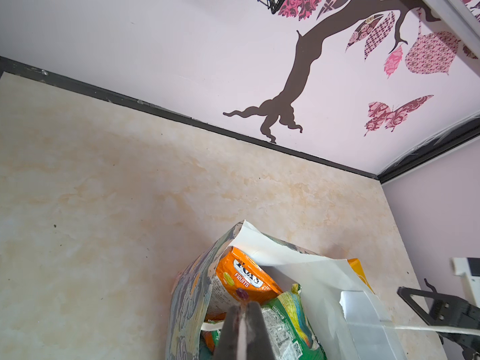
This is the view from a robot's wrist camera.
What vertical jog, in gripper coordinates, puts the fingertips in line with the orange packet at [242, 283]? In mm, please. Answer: down: 89
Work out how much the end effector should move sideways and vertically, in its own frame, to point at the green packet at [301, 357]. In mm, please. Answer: right: 58, then down: 137
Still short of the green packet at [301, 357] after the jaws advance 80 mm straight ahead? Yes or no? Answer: No.
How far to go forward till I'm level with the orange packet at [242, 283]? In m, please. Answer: 0.100
